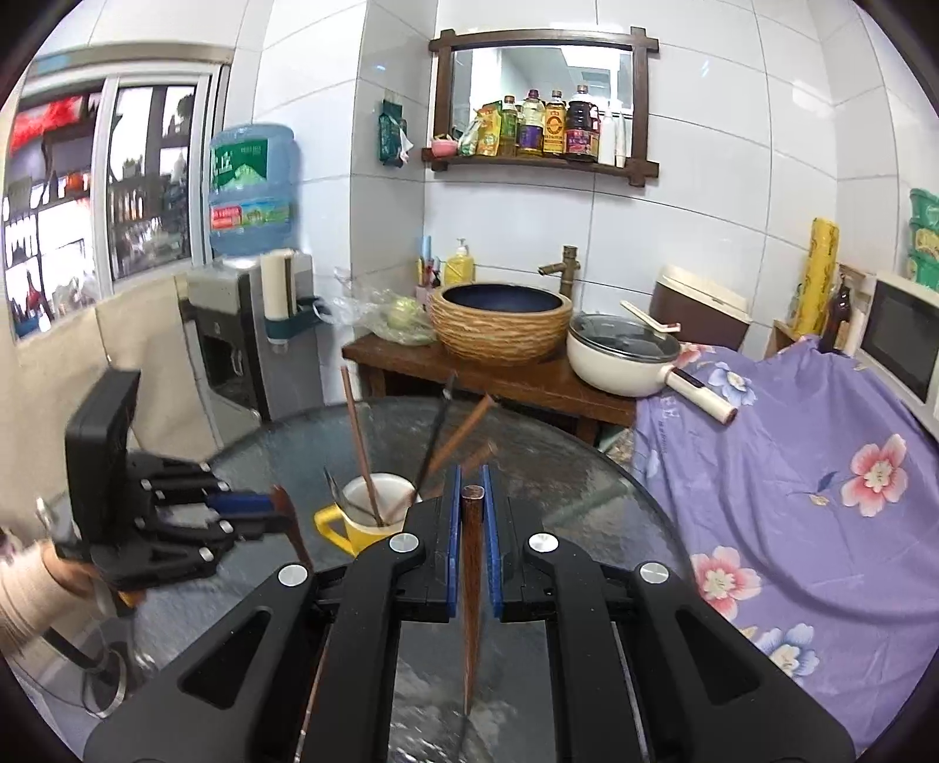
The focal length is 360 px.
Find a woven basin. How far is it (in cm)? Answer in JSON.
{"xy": [497, 324], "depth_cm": 82.4}
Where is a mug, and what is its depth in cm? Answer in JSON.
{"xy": [392, 488], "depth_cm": 38.2}
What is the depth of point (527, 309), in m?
1.084
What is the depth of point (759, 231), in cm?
79.5
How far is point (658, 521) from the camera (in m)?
0.453
